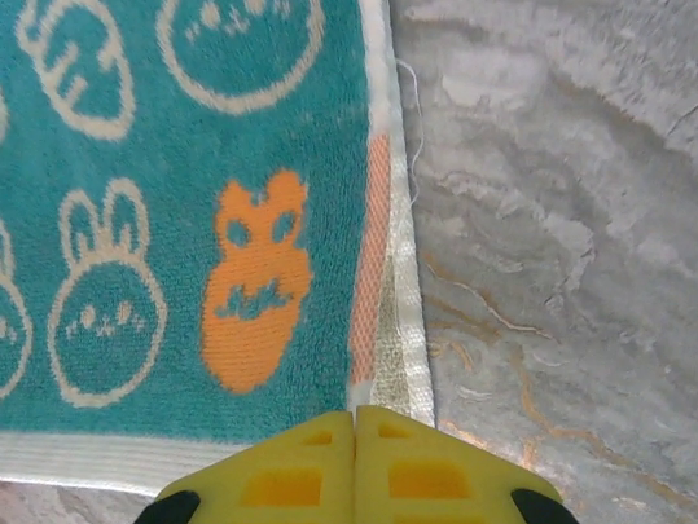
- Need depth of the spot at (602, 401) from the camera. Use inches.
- approx. 4.9 inches
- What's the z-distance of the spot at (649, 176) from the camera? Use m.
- approx. 0.114 meters
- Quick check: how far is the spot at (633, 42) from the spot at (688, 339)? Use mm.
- approx. 69 millimeters
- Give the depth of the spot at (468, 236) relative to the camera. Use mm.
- approx. 130 millimeters
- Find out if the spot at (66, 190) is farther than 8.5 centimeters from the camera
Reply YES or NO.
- YES
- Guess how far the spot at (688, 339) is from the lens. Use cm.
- approx. 11.7 centimeters
